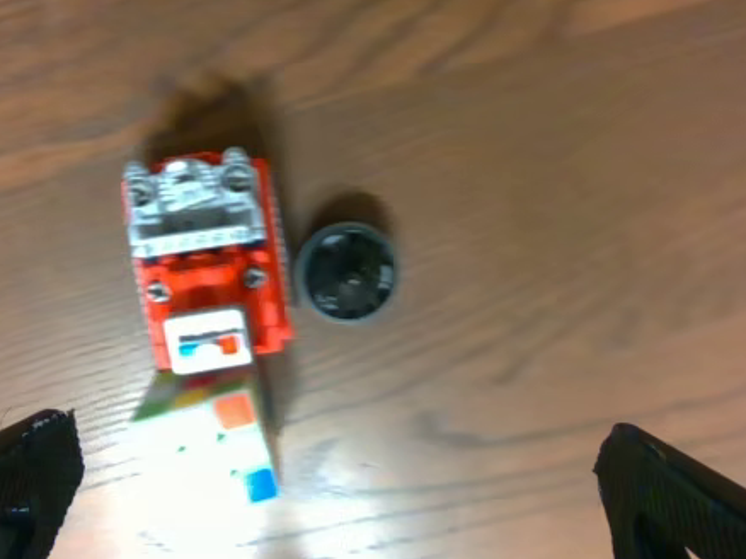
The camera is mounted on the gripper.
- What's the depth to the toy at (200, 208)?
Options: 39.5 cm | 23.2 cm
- 23.2 cm
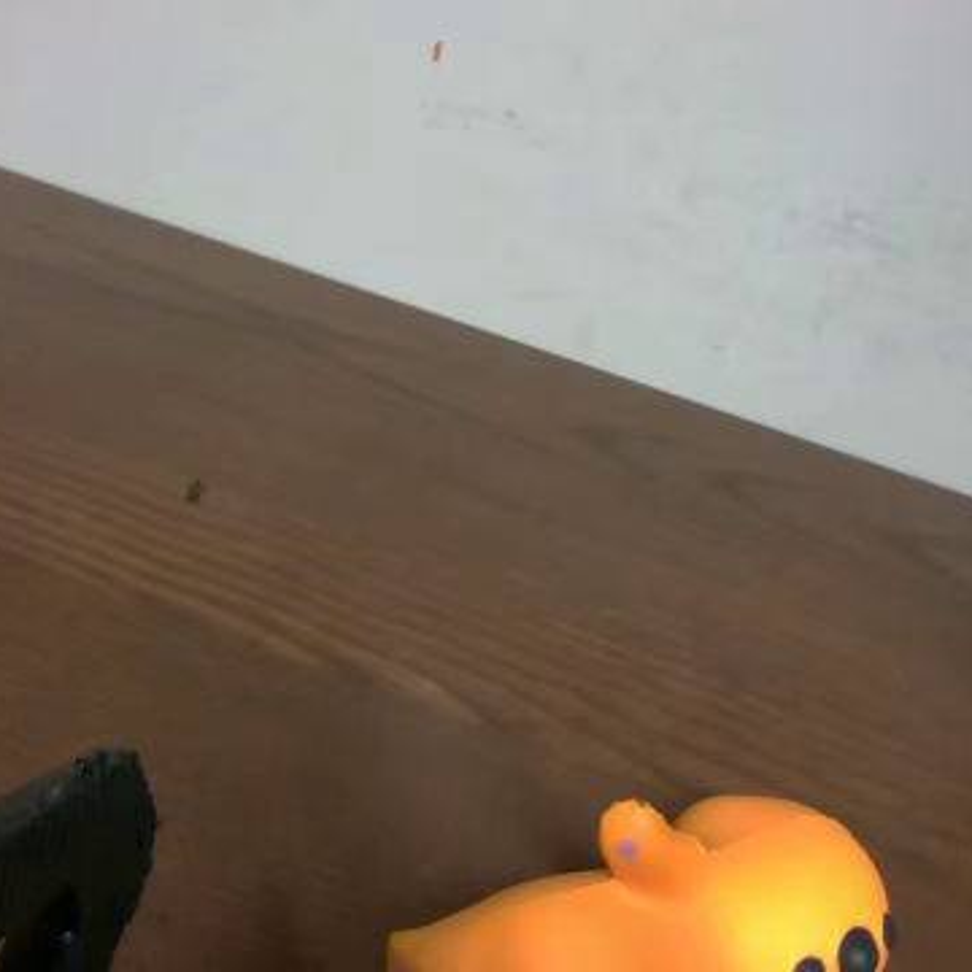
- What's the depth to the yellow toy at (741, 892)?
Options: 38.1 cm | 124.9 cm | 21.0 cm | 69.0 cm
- 21.0 cm
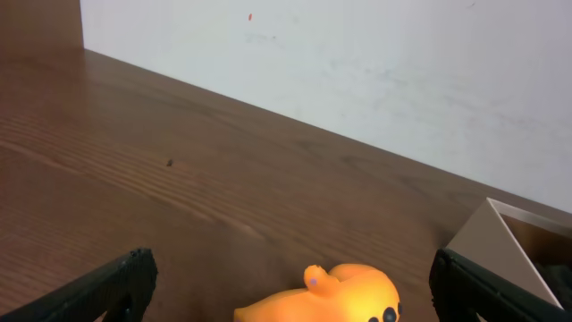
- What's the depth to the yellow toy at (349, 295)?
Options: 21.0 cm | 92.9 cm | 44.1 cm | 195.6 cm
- 21.0 cm
